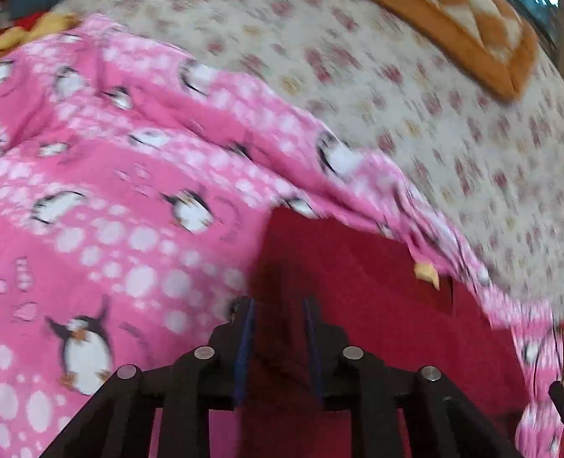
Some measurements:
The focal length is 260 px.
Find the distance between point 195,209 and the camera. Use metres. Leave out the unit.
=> 0.206
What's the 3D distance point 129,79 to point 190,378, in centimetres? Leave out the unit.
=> 35.3
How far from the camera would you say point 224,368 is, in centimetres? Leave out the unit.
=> 7.0
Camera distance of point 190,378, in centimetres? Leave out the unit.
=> 6.2
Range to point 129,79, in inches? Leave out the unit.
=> 10.0
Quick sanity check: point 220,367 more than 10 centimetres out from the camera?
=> nope
